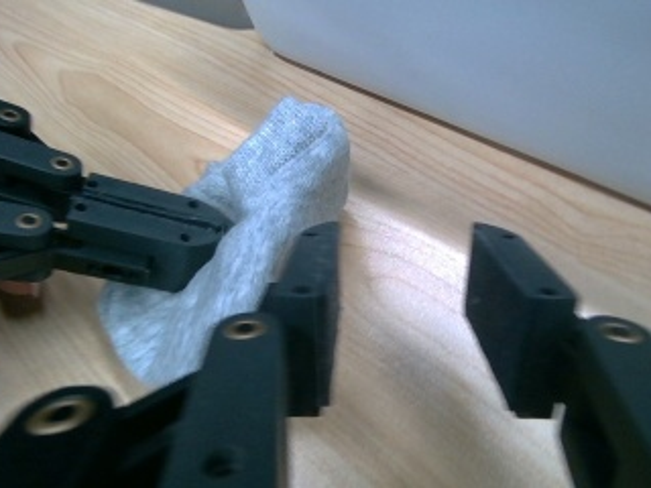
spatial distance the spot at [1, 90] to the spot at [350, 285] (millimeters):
240
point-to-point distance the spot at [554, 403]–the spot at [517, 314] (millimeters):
17
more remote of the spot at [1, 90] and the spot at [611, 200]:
spot at [1, 90]
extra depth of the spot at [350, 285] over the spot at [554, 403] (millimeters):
74
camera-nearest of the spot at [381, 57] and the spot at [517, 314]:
spot at [517, 314]
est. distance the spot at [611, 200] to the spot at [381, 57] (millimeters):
99
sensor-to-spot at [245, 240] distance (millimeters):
100
